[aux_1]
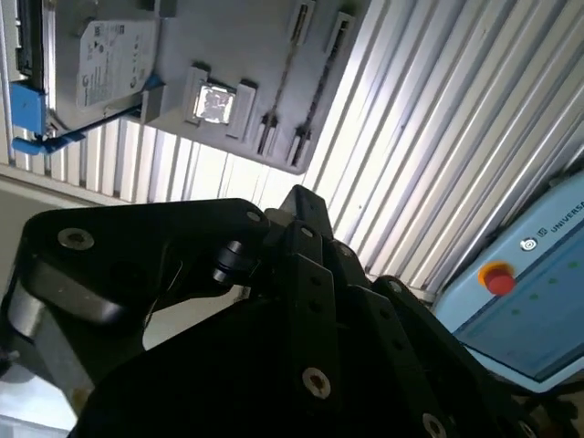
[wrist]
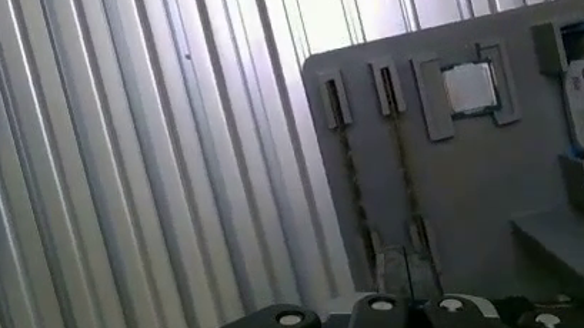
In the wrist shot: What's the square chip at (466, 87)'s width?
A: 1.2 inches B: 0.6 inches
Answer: A
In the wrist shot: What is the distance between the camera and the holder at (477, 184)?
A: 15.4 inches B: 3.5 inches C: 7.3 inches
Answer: A
